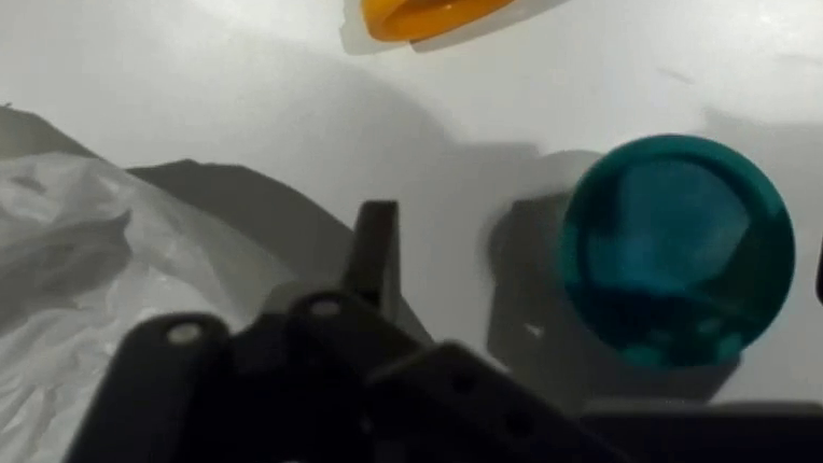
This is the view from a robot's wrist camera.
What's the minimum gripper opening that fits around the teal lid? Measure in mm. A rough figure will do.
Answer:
That'd be about 52 millimetres.
